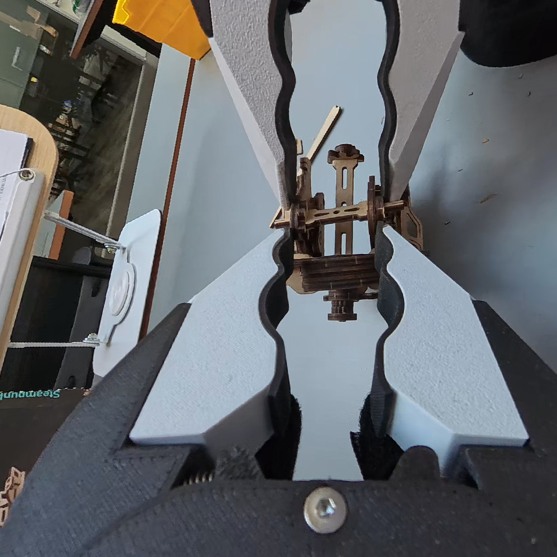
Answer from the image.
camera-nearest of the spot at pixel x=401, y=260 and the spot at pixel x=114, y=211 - the spot at pixel x=401, y=260
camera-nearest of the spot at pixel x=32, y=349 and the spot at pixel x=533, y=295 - the spot at pixel x=533, y=295
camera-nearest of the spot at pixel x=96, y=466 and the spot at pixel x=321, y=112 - the spot at pixel x=96, y=466
